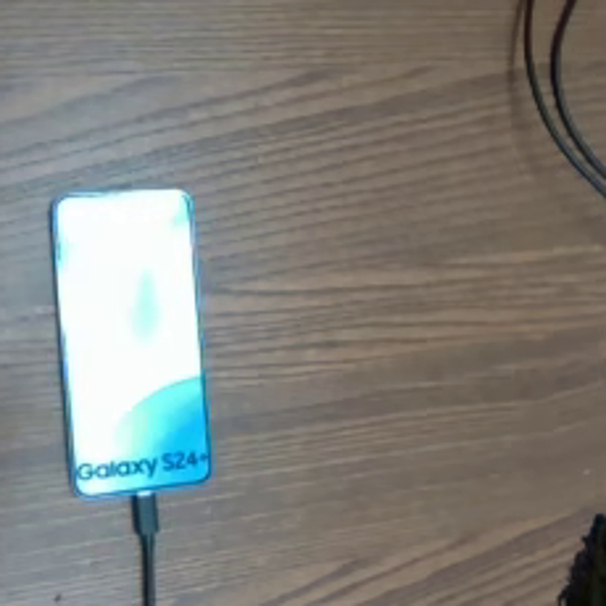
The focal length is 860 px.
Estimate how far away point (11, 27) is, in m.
0.457
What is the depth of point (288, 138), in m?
0.496
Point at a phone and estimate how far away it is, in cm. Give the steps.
Position in the image: (125, 233)
Opposite edges: (120, 190), (142, 492)
Span in pixels = √((142 - 120)² + (492 - 190)²) = 303 px
Actual span ≈ 15.9 cm
Distance = focal length × actual span / span in pixels = 860 × 15.9 / 303 = 45.1 cm
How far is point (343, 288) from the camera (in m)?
0.498
